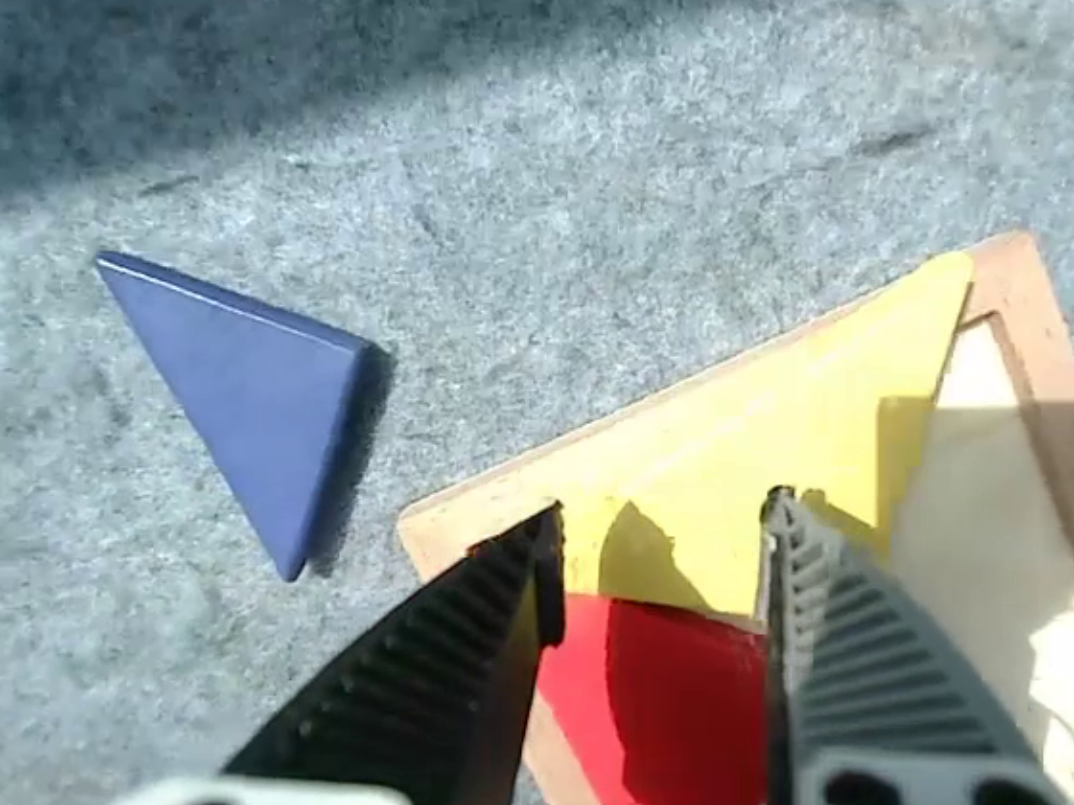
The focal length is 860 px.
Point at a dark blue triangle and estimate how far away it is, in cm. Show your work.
Pixel: (259, 395)
Opposite edges: (190, 420), (341, 330)
Size in the image = sqrt((341 - 190)^2 + (420 - 330)^2) = 176 px
Physical size: about 3.1 cm
Distance = focal length * physical size / size in the image = 860 * 3.1 / 176 = 15.1 cm
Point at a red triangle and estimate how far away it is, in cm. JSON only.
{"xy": [662, 702], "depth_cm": 16.5}
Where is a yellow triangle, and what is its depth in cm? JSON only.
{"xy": [806, 424], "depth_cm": 15.2}
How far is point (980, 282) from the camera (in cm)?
14.5
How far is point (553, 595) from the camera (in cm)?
12.1
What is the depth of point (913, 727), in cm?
8.2
